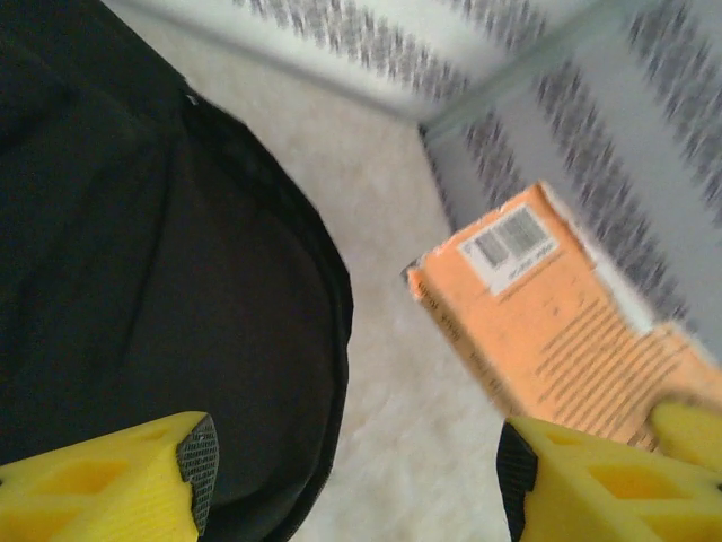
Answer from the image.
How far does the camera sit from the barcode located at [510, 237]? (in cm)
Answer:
The estimated depth of the barcode located at [510, 237] from the camera is 23.2 centimeters.
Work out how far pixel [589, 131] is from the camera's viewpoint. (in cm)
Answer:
Measured from the camera, pixel [589, 131] is 63.9 centimeters away.
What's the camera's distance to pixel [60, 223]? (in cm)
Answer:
The range from the camera to pixel [60, 223] is 20.1 centimeters.
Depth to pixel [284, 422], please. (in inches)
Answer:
In this image, the depth of pixel [284, 422] is roughly 9.9 inches.
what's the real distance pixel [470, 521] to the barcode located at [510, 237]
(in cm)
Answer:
The distance from pixel [470, 521] to the barcode located at [510, 237] is 40.6 centimeters.
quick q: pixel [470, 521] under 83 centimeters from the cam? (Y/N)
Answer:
Y
